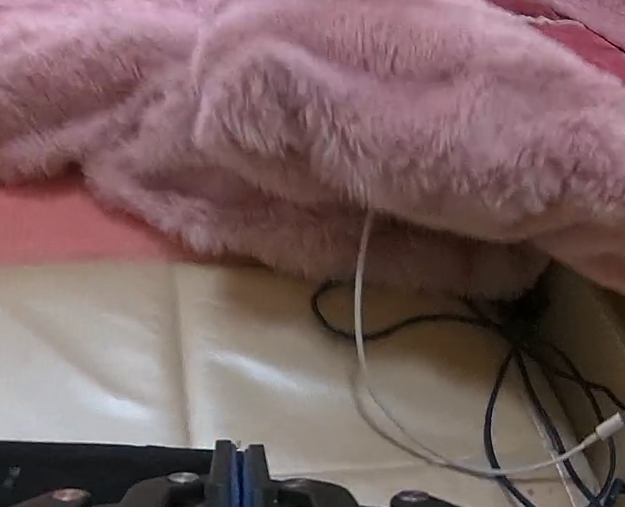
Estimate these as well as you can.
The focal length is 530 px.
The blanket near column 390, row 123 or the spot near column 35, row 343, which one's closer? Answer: the blanket
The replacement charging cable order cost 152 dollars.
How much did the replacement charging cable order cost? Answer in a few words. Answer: 152 dollars
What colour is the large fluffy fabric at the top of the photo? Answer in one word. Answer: Pink
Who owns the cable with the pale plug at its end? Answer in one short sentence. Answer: The photo can't tell us who owns the cable.
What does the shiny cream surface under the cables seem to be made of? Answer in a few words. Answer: Leather or imitation leather
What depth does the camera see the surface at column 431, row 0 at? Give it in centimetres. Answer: 26.2 centimeters
